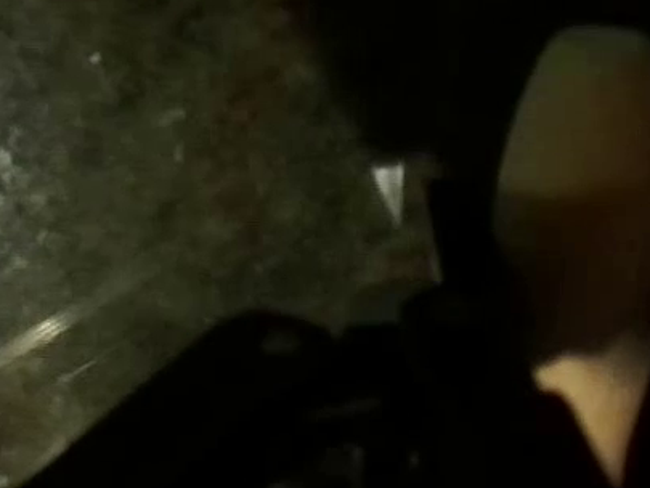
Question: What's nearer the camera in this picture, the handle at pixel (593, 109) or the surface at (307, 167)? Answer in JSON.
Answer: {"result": "handle at pixel (593, 109)"}

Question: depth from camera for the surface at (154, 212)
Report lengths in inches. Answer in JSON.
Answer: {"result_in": 7.0}

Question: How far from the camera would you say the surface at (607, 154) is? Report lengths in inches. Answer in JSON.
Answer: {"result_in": 5.7}

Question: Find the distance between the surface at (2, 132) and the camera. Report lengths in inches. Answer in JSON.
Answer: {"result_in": 6.7}

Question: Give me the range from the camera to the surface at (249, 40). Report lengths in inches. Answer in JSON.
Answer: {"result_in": 6.5}

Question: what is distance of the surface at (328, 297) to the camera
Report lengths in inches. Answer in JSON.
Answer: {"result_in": 7.3}

